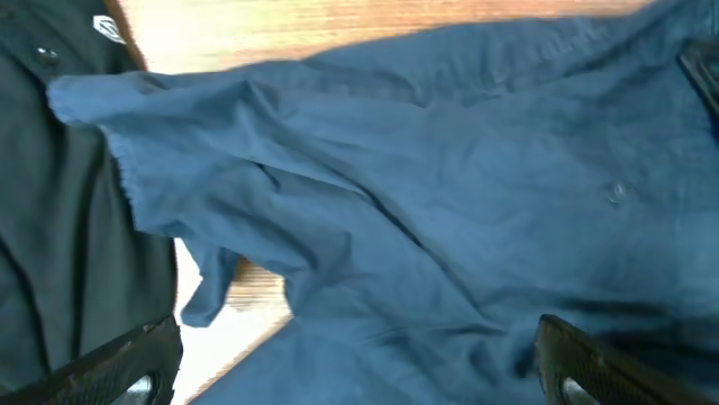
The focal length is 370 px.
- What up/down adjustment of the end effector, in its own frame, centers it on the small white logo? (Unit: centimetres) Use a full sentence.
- In end-effector coordinates, the vertical delta from the gripper's pointing axis to the small white logo is 7.4 cm up.
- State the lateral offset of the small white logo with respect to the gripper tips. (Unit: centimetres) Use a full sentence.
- The left-right offset of the small white logo with respect to the end effector is 18.8 cm to the left.
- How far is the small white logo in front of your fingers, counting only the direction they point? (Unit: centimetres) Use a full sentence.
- Counting only the direction the gripper points, the small white logo is ahead of the jaw tips by 22.5 cm.
